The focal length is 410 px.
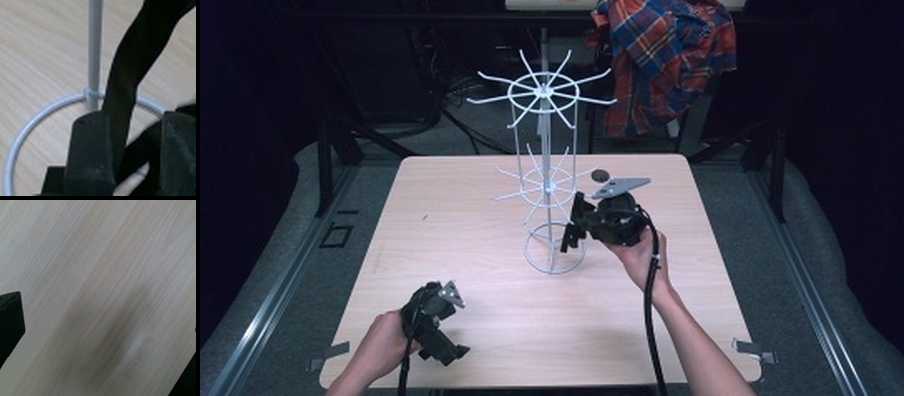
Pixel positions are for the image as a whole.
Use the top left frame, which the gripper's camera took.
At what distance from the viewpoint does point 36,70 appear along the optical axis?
13.07 inches

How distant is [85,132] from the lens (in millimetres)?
97

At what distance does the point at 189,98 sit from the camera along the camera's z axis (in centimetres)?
31.7

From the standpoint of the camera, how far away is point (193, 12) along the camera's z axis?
1.235 feet

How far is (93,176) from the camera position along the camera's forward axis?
0.076 metres

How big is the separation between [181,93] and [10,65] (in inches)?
5.48

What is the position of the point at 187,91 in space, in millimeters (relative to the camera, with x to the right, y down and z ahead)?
(70, -5, 322)

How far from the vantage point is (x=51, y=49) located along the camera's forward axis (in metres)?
0.345

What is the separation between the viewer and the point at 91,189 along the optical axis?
0.247ft

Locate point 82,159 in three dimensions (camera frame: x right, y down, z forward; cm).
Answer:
(-0.3, 1.2, 8.3)

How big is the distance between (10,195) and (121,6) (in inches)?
7.91

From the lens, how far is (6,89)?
32.0 centimetres

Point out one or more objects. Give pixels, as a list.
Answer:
- black strap (144, 36)

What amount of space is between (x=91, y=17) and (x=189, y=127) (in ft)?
0.289
